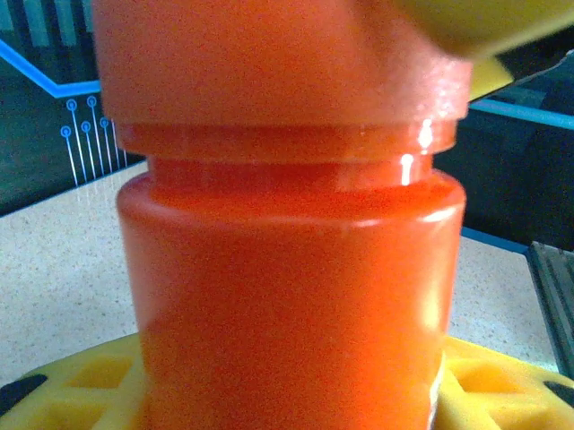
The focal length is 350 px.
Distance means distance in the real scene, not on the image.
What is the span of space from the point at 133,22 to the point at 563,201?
2.298ft

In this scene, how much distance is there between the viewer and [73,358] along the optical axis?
0.067 m

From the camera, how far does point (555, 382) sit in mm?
61

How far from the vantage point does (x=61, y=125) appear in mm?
544

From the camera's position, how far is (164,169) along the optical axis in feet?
0.161

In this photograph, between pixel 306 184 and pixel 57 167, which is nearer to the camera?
pixel 306 184

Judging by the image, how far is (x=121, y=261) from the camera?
43.4 centimetres

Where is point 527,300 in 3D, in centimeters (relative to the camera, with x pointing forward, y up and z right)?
(46.7, -11.6, 32.5)

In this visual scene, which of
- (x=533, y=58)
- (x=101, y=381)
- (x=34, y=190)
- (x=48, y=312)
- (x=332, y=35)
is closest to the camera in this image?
(x=332, y=35)

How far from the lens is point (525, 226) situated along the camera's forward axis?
1.976 ft

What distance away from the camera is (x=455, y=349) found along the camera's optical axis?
7.0cm

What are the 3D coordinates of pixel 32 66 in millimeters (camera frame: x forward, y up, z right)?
(482, 206, -355)

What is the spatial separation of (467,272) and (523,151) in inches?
8.93

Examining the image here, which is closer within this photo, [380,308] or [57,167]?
[380,308]

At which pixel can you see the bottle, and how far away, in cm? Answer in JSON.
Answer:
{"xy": [288, 269], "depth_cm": 4.3}

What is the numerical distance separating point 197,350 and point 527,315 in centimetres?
51.7

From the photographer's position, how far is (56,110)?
53.1 cm
